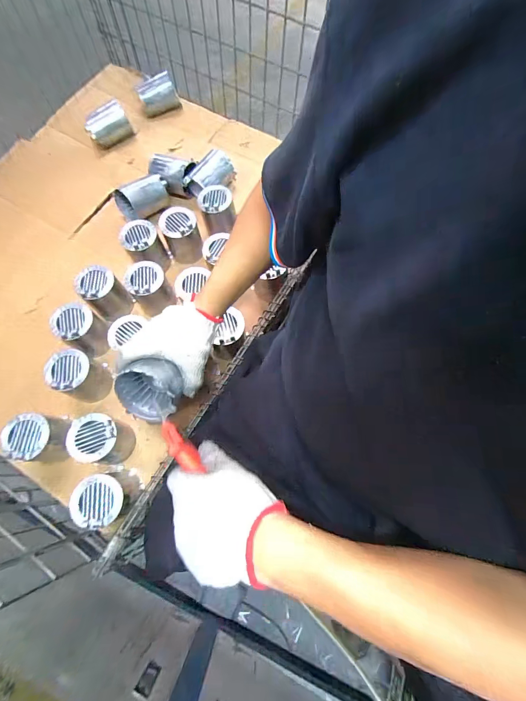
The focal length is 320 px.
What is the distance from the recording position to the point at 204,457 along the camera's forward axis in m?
0.385

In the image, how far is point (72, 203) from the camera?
36.02 inches

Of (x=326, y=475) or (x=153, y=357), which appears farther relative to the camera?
(x=153, y=357)

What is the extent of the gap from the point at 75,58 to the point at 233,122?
56.8cm

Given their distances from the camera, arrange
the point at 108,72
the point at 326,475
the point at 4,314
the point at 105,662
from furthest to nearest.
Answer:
1. the point at 108,72
2. the point at 4,314
3. the point at 105,662
4. the point at 326,475

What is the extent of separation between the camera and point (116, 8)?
0.952 m

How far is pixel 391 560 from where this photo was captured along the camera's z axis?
272 mm

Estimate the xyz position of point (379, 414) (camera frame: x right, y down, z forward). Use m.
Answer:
(0.097, 0.054, 0.270)

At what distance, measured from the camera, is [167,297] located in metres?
0.754

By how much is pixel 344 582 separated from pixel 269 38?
1109 mm

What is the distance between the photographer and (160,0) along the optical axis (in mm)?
870

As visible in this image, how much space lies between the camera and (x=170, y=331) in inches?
19.33

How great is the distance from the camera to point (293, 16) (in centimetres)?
75.3

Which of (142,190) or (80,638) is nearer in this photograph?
(80,638)

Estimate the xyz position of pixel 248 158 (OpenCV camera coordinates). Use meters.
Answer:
(-0.044, -0.600, 1.009)

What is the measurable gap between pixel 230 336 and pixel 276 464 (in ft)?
1.037

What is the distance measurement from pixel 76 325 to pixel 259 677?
0.856 m

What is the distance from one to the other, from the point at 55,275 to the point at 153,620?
2.847 feet

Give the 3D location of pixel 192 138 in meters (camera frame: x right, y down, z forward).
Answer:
(-0.223, -0.673, 1.027)

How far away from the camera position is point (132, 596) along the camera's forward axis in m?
0.747

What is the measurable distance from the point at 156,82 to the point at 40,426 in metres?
1.051

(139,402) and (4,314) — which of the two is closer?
(139,402)

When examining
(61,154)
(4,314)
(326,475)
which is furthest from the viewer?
(61,154)
